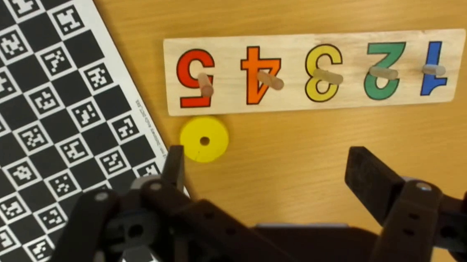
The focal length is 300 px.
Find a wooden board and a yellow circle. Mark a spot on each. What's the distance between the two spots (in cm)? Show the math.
Wooden board: pixel (233, 103), depth ≈ 21.7 cm
Yellow circle: pixel (208, 128), depth ≈ 22.3 cm
Offset across the image ≈ 2.5 cm
Depth offset = 22.3 − 21.7 = 0.6 cm
Straight-line distance = √(offset across the image² + depth offset²) = √(2.5² + 0.6²) = 2.6 cm
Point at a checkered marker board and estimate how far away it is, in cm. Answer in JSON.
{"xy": [34, 100], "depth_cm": 20.7}
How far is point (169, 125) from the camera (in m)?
0.229
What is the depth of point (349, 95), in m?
0.223
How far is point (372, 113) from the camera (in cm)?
24.1
